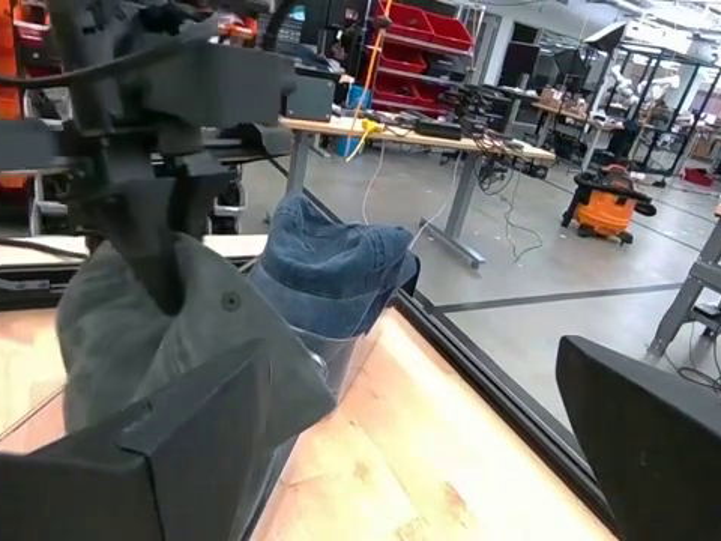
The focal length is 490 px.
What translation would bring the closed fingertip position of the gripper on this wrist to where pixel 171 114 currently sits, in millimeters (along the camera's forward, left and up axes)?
(111, 97, 90)

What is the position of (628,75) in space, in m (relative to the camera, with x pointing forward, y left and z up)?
(5.114, -2.847, 2.067)

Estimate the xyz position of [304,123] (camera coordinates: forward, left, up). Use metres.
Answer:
(2.259, 0.262, 0.679)

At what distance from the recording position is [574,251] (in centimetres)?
371.2

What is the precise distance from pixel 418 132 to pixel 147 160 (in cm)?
253.4

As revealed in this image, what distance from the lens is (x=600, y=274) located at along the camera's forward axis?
3396 millimetres

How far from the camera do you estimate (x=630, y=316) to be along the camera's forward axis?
2881 millimetres

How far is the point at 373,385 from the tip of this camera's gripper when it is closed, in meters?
0.454

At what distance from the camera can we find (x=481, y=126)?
9.634 ft

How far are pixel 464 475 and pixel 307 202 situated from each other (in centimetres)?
34.7

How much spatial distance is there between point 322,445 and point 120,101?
1.128 ft

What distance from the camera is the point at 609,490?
0.086 meters

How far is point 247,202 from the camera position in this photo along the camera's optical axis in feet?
10.174

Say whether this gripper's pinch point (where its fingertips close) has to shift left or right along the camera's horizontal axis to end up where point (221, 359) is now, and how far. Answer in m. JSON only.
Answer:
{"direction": "left", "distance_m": 0.037}

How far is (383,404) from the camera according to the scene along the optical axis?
521 mm

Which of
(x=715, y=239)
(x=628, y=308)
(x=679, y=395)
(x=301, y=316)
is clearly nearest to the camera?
(x=679, y=395)

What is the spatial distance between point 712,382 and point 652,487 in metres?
2.908

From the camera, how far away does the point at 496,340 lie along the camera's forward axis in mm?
2341

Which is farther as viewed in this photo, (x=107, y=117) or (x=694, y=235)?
(x=694, y=235)

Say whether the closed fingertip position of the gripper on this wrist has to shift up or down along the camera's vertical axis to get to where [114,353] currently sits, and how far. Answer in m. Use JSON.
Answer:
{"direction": "down", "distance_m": 0.025}

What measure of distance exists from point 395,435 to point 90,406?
0.306 meters

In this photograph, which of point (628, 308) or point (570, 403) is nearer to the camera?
point (570, 403)

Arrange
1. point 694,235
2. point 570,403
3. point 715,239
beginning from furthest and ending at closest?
point 694,235 > point 715,239 > point 570,403

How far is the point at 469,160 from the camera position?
298.4cm

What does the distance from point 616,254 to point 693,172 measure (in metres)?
2.273

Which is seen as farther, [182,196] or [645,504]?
[182,196]

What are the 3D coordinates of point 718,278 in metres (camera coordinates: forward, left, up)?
(2.281, -1.706, -0.039)
